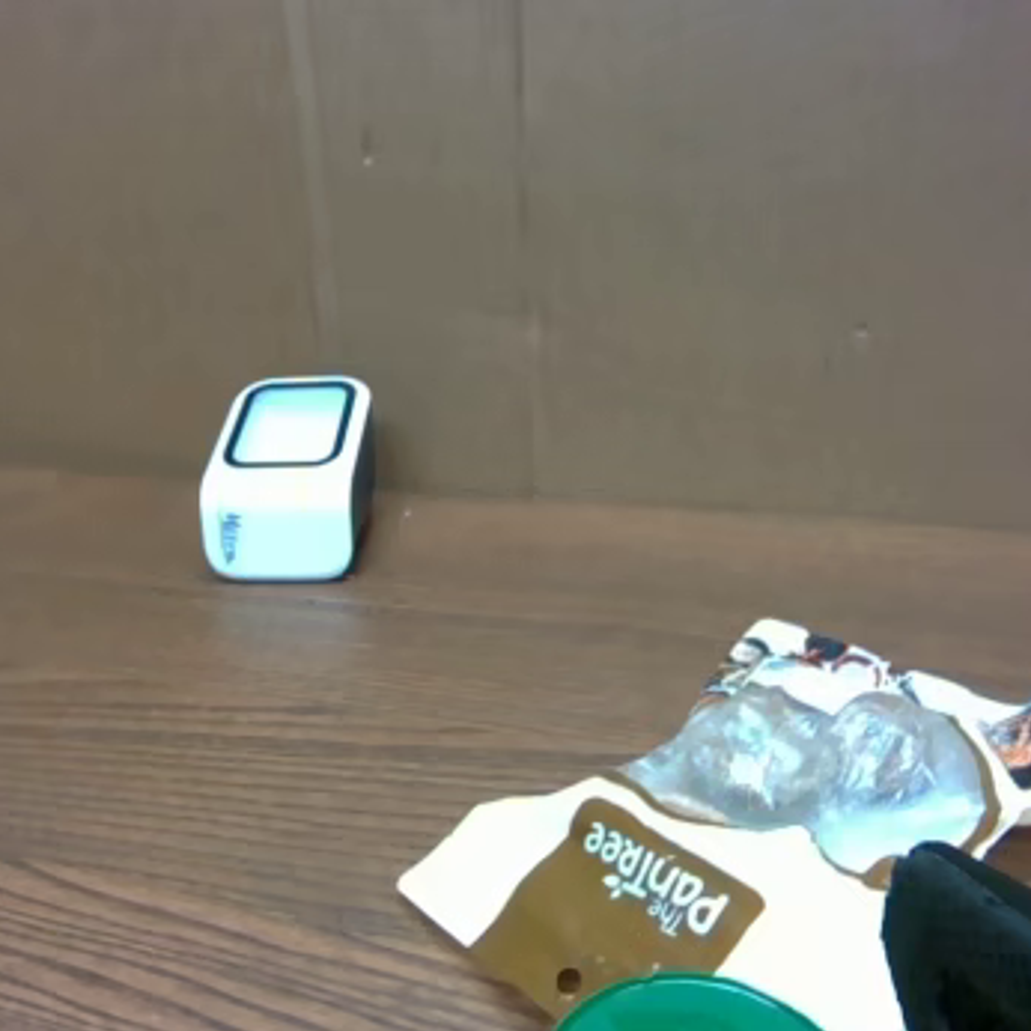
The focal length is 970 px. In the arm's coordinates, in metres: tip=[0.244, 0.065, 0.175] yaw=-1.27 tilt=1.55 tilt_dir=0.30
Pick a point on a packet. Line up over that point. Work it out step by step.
Packet: at (692, 865)
Spot straight below the gripper: below the picture
Offset right in the picture ≈ 0.069 m
Offset up in the picture ≈ 0.151 m
Picture right, in the arm's axes = (cos(yaw), sin(yaw)) = (cos(-1.27), sin(-1.27)) = (0.296, -0.955)
Picture up, in the arm's axes = (-sin(yaw), cos(yaw)) = (0.955, 0.296)
Move = offset right * picture right + offset up * picture up = 0.069 * (0.296, -0.955) + 0.151 * (0.955, 0.296) = (0.165, -0.021) m
Target = tip + move = (0.244, 0.065) + (0.165, -0.021) = (0.409, 0.044) m
Distance to move = sqrt(0.165^2 + (-0.021)^2) = 0.166 m
Lined up before moving (within 0.02 m)? 0.166 >= 0.02, so no
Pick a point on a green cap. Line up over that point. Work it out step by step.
Green cap: at (680, 1023)
Spot straight below the gripper: below the picture
Offset right in the picture ≈ 0.043 m
Offset up in the picture ≈ 0.060 m
Picture right, in the arm's axes = (cos(yaw), sin(yaw)) = (cos(-1.27), sin(-1.27)) = (0.296, -0.955)
Picture up, in the arm's axes = (-sin(yaw), cos(yaw)) = (0.955, 0.296)
Move = offset right * picture right + offset up * picture up = 0.043 * (0.296, -0.955) + 0.060 * (0.955, 0.296) = (0.070, -0.023) m
Target = tip + move = (0.244, 0.065) + (0.070, -0.023) = (0.314, 0.042) m
Distance to move = sqrt(0.070^2 + (-0.023)^2) = 0.074 m
Lined up before moving (within 0.02 m)? 0.074 >= 0.02, so no
